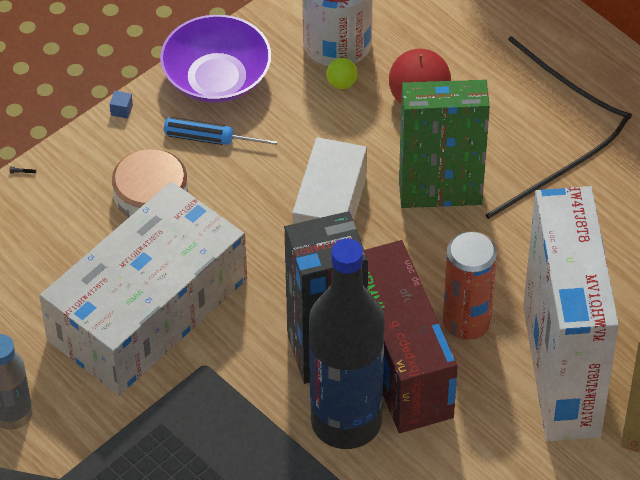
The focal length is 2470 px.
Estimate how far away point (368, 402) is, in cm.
254.4
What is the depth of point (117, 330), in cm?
259.0
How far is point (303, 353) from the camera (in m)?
2.604
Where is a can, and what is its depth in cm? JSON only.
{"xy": [469, 285], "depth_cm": 259.9}
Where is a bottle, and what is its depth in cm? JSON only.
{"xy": [346, 355], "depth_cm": 246.1}
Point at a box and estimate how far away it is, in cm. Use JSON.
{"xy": [331, 180], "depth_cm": 274.6}
